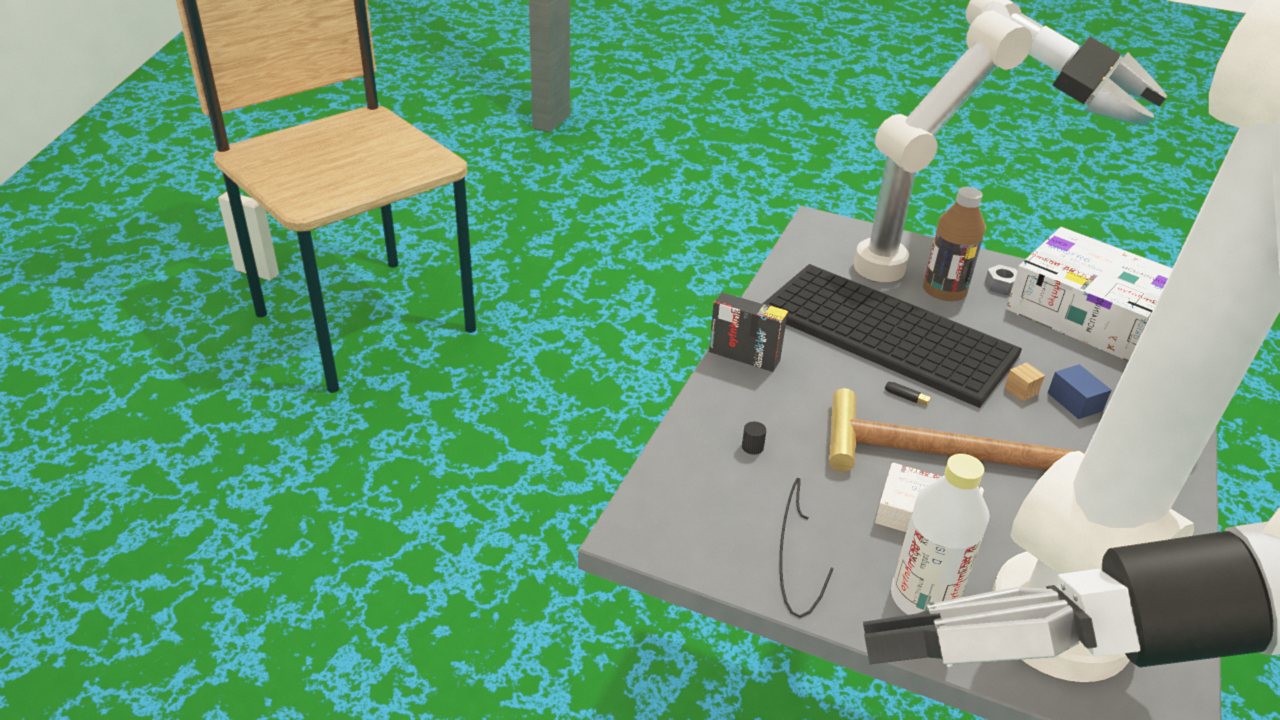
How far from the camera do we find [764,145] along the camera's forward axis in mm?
3497

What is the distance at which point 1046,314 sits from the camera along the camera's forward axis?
1329 mm

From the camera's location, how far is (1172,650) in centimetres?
58.9

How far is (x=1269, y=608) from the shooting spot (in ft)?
1.887

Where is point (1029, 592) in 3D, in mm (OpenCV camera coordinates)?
(250, 149, 665)

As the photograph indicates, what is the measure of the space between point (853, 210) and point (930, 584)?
2.369 metres

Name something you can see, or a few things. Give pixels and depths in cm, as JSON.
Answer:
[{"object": "bottle", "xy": [956, 248], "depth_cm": 132.7}, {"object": "hammer", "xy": [924, 440], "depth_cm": 112.2}]

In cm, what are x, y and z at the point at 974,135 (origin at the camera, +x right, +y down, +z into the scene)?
(117.1, -78.6, 362.0)

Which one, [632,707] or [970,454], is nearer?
[970,454]

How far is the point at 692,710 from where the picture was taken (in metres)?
1.773

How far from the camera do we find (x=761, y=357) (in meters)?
1.236

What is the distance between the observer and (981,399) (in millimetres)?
1194

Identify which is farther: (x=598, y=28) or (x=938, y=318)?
(x=598, y=28)

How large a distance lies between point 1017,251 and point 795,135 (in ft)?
2.999

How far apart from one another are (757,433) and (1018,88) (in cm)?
333.8

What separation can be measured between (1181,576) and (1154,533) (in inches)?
10.01

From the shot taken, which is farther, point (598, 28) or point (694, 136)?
point (598, 28)

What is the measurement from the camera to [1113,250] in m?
1.360
